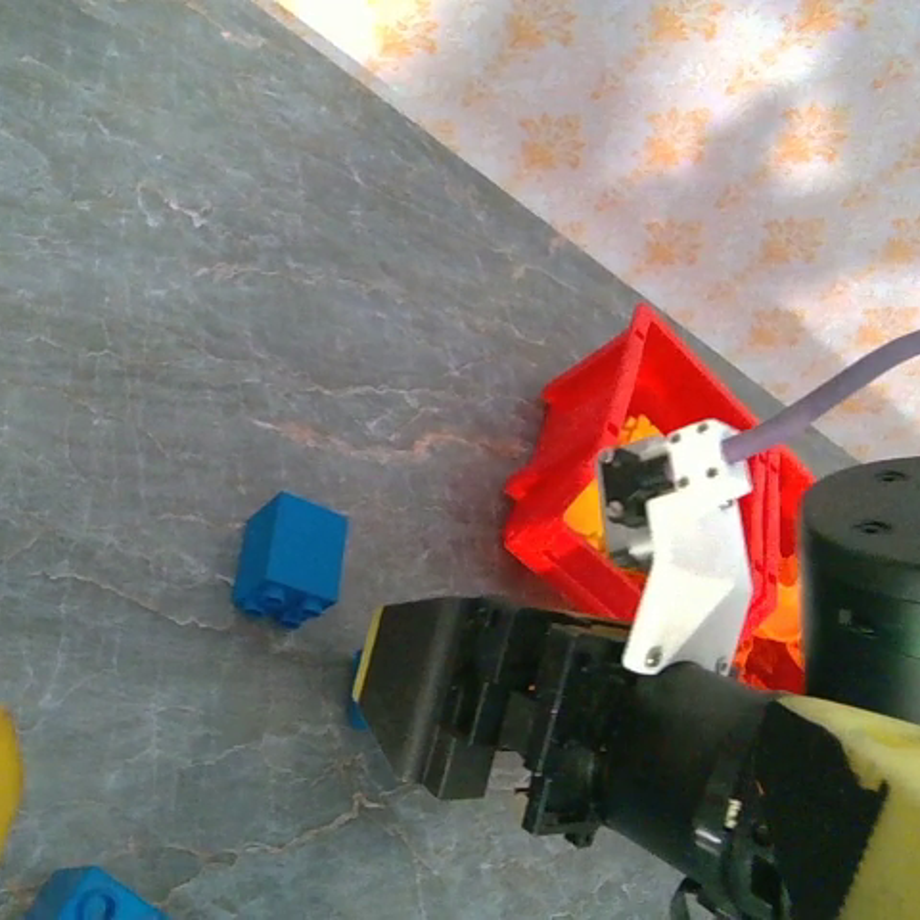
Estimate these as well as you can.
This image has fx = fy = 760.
**does the gripper need to shift left to line up with the cube
Return a boolean.**
true

**At what distance from the camera does the cube appear?**
~28.7 cm

